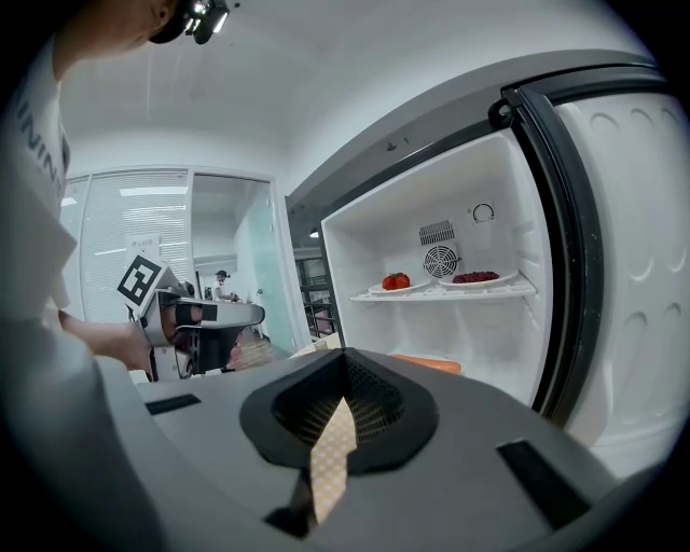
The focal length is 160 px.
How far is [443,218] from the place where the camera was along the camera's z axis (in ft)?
1.054

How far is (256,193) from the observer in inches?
71.73

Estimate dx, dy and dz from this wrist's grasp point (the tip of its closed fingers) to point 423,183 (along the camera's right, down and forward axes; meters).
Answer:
(0.118, -0.184, 0.101)

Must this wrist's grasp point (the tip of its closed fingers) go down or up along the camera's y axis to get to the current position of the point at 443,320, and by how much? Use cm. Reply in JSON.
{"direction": "down", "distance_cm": 6.2}

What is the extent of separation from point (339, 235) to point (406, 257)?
181 mm

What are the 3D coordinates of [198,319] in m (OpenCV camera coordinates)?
(-0.159, 0.049, 0.137)

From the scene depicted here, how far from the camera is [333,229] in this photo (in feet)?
1.133

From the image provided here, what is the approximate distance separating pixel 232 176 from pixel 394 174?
1785mm

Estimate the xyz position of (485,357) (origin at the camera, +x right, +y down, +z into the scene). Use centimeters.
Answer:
(32.5, 19.5, 28.8)

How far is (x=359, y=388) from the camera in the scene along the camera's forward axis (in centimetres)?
8.5

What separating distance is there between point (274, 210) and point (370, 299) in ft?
5.364

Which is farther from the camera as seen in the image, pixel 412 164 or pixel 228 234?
pixel 228 234

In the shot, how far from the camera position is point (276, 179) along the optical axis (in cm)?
158.1

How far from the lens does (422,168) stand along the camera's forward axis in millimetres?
168

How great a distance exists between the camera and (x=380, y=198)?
245mm

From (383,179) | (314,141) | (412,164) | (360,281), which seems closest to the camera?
(412,164)

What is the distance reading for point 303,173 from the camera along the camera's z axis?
4.676 ft

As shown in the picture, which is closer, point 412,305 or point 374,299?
point 374,299

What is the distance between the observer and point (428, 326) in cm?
39.1

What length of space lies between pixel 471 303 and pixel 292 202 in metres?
1.978

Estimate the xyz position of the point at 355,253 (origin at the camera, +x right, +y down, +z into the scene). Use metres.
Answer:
(0.021, -0.048, 0.380)

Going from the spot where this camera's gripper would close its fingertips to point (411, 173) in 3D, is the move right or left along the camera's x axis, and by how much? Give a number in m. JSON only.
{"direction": "right", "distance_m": 0.088}

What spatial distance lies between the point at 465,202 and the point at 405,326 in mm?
347

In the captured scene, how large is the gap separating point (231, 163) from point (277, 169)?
0.514m

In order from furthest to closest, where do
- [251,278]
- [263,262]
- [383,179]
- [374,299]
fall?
[251,278] → [263,262] → [374,299] → [383,179]

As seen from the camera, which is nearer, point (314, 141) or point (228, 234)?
point (314, 141)

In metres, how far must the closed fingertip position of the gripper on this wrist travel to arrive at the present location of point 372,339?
0.327
